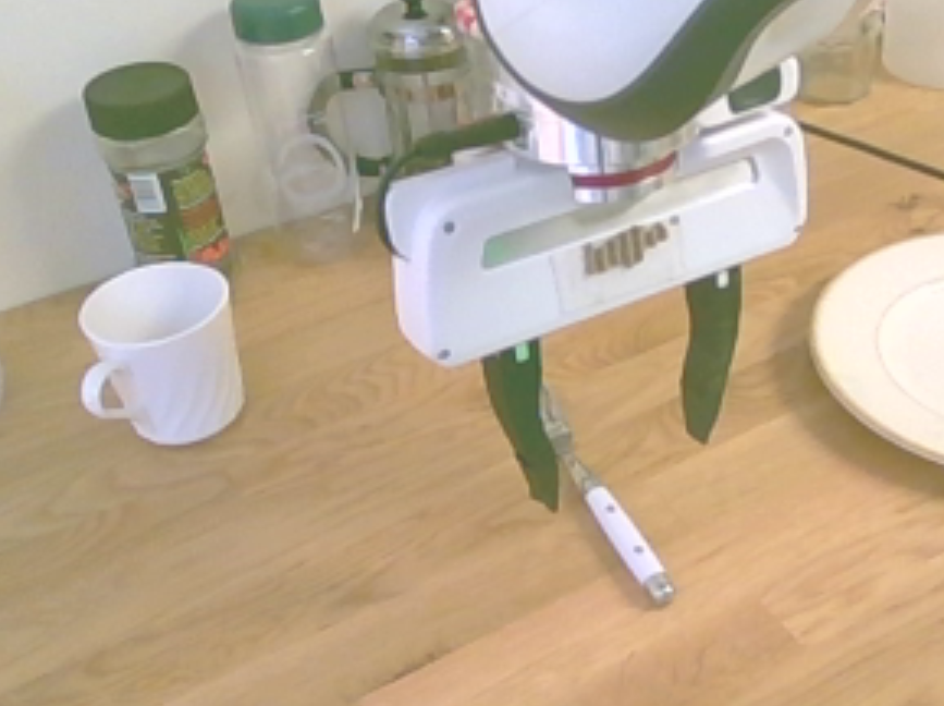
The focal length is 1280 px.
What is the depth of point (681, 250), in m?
0.580
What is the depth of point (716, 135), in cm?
55.3
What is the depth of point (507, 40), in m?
0.385
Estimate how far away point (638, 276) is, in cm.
57.3
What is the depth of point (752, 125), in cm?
56.3
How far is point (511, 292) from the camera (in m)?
0.539
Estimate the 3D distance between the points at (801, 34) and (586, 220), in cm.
16.4
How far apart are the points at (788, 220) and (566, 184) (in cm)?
12.6
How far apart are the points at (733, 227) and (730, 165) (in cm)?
3.0
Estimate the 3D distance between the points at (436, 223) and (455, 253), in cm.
1.6
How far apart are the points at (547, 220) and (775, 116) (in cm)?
11.5
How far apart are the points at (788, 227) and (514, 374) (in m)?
0.150
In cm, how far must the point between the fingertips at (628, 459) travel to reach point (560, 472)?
4.8
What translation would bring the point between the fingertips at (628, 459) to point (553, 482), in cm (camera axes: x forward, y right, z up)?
-3.5, -3.5, -0.7
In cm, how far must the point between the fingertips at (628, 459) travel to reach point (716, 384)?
5.8
